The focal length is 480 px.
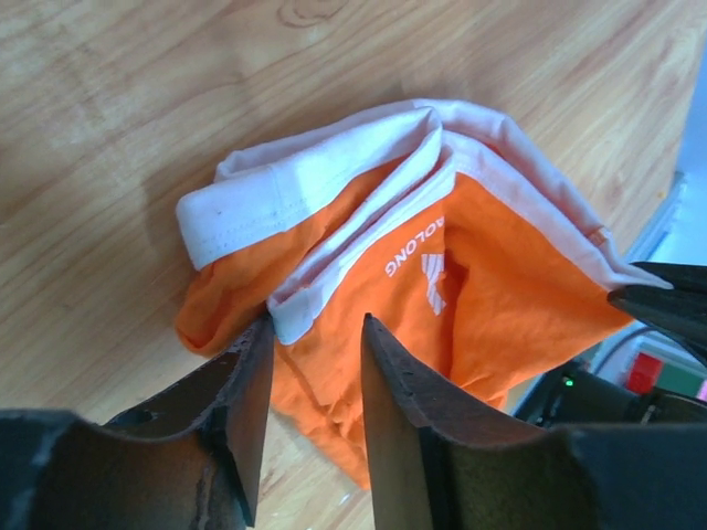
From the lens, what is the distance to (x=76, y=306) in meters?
0.113

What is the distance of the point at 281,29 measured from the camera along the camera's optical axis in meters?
0.129

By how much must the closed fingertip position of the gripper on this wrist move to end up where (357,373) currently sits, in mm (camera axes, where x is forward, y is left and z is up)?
(34, -13, -23)

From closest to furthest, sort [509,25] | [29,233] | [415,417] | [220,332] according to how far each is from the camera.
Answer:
1. [415,417]
2. [29,233]
3. [220,332]
4. [509,25]

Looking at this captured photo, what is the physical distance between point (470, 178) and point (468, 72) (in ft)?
0.164

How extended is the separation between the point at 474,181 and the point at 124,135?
12.2 cm

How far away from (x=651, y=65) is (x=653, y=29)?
3.0 centimetres

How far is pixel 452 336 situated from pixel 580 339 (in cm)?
5.3

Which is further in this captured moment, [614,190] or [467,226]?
[614,190]

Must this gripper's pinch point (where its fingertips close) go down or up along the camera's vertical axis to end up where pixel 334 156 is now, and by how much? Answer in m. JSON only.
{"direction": "up", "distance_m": 0.050}

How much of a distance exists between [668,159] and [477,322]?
16.39 inches

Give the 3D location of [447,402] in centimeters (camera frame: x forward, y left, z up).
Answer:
(8.4, -1.6, -2.4)

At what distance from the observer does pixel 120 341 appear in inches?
4.95

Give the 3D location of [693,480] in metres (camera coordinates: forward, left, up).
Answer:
(0.033, -0.023, -0.015)

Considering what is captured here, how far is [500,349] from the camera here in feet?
0.642

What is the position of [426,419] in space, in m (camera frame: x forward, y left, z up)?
(0.076, -0.011, -0.024)

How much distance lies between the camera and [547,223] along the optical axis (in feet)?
0.567

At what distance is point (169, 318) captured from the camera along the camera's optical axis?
0.134m

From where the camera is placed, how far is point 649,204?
1.645 feet

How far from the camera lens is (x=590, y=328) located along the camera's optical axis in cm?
17.9

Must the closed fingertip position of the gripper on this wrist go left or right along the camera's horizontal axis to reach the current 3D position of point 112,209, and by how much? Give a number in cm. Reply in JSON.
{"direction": "left", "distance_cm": 4.7}

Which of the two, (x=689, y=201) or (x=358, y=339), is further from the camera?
(x=689, y=201)

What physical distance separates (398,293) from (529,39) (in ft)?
0.440

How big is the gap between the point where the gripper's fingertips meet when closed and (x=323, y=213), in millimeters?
35

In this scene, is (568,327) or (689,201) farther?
(689,201)

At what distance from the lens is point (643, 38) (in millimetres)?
326

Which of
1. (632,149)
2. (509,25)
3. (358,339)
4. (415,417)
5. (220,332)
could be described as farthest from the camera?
(632,149)
